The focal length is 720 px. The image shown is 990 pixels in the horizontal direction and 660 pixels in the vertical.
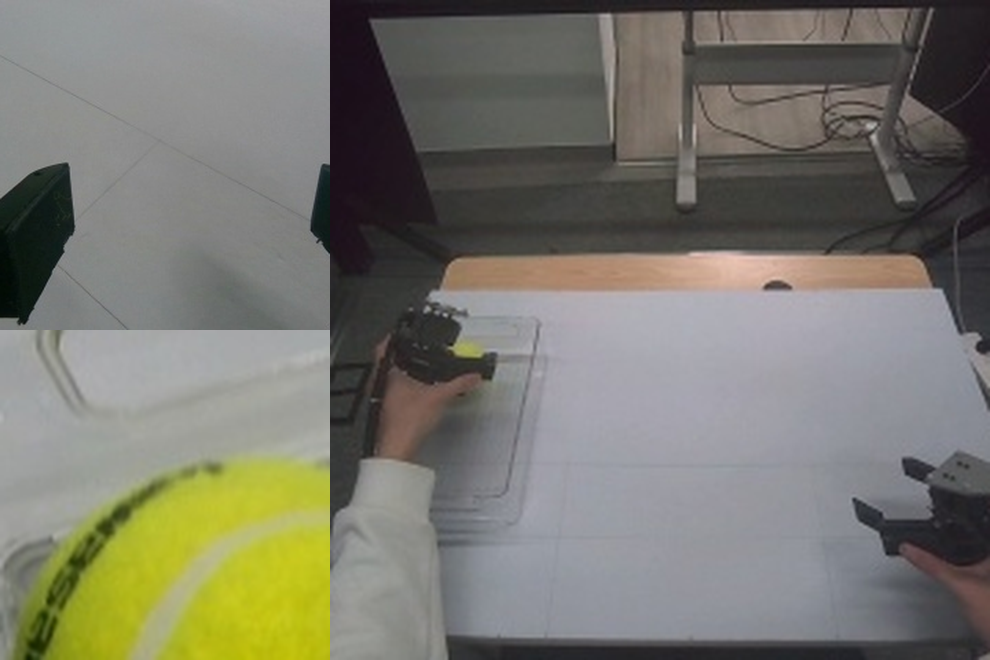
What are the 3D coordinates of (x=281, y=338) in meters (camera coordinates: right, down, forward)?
(0.028, -0.036, 0.171)

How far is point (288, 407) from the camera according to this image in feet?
0.531

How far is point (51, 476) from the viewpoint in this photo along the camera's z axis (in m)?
0.166

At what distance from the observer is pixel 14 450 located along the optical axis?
0.171 meters

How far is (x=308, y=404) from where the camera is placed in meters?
0.161

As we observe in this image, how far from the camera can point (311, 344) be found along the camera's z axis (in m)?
0.168

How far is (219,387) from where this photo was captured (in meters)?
0.168

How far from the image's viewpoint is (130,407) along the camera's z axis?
170 mm

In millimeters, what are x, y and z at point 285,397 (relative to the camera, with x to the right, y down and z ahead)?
(27, -21, 163)

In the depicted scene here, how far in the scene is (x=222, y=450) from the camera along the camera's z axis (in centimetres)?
16.0

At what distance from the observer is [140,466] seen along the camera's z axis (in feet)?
0.533
